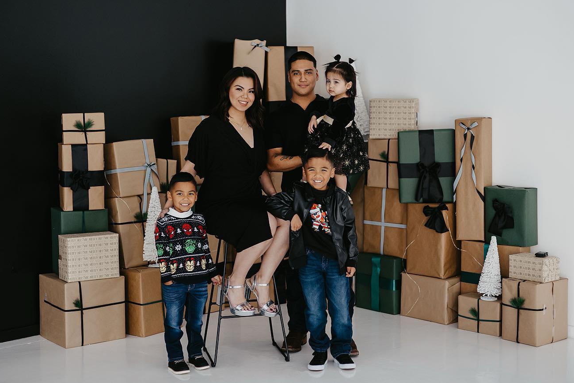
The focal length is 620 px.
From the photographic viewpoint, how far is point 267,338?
3491 mm

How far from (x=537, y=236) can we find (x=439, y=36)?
140cm

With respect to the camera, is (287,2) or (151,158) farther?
(287,2)

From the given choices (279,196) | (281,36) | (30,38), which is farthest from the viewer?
(281,36)

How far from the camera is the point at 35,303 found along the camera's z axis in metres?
3.65

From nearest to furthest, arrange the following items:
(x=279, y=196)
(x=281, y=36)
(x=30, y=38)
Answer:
(x=279, y=196) < (x=30, y=38) < (x=281, y=36)

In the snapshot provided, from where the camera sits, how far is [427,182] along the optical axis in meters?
3.82

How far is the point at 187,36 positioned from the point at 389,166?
165 cm

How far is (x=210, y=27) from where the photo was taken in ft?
14.4

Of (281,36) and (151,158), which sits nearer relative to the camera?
(151,158)

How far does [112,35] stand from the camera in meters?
3.90

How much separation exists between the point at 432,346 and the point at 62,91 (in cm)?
259

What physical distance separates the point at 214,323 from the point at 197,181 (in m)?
0.88

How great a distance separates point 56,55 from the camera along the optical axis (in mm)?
3667

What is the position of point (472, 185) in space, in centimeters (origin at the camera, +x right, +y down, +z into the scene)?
(110, -4, 365)

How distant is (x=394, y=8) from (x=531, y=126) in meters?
1.29

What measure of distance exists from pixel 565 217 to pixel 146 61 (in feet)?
9.03

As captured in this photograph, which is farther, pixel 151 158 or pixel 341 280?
pixel 151 158

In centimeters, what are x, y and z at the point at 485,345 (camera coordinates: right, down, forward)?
(107, 83, 333)

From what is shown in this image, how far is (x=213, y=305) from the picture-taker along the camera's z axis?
157 inches

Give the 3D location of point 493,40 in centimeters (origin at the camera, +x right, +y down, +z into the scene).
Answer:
(124, -90, 368)

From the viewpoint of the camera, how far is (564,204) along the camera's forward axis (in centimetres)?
346

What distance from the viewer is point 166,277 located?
285cm
